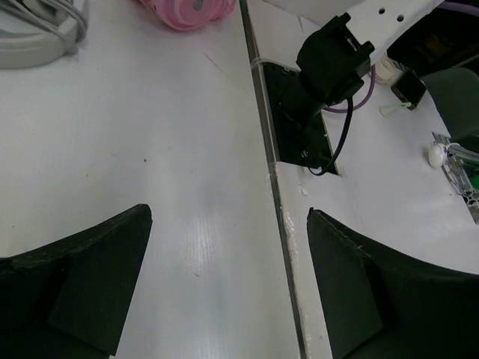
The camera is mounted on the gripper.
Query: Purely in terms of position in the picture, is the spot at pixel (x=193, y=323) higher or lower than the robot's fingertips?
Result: Lower
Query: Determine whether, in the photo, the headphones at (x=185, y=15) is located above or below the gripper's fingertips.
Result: Above
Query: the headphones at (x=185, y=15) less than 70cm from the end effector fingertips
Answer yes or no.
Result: Yes
